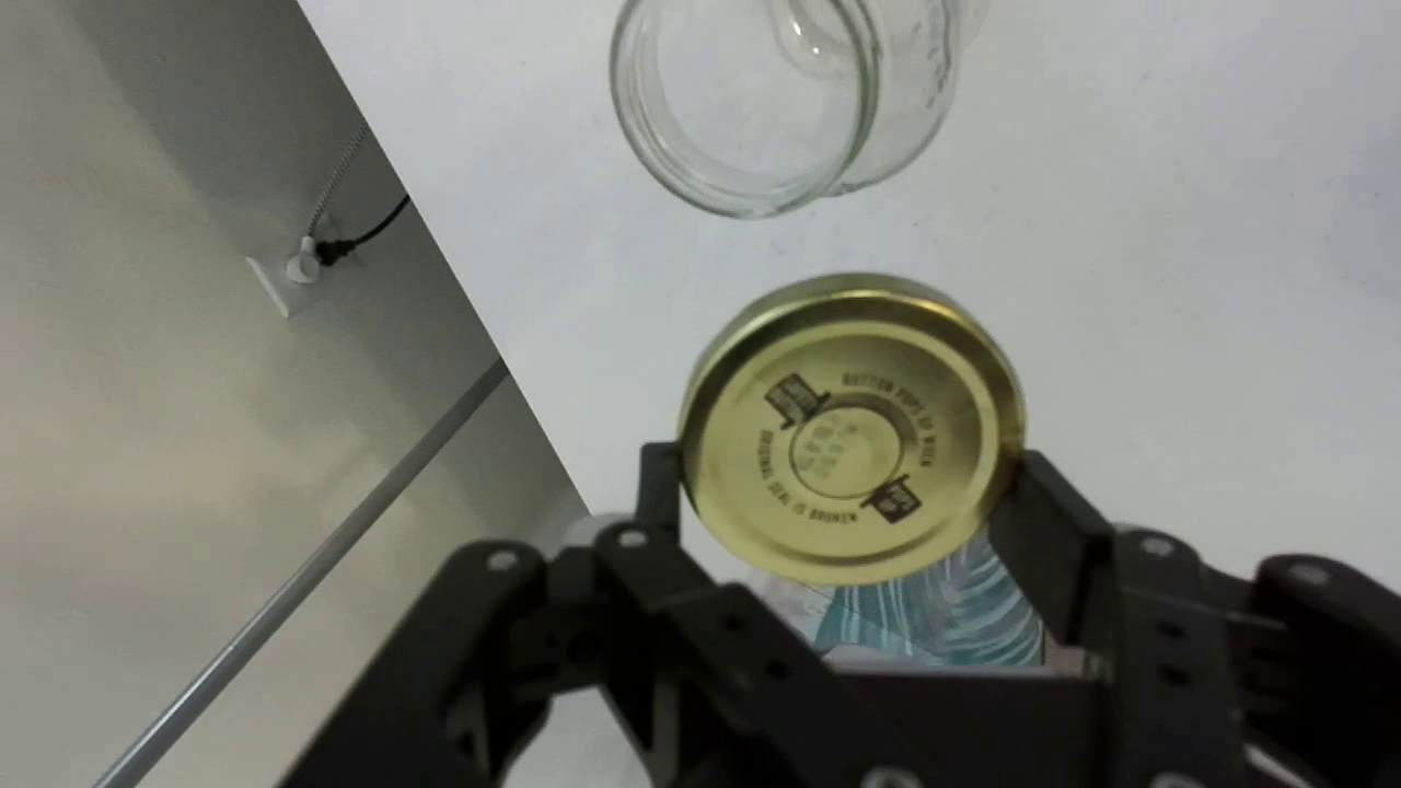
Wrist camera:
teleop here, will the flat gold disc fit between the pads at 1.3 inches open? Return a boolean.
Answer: False
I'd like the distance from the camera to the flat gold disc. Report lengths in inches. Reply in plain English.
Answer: That's 6.0 inches.
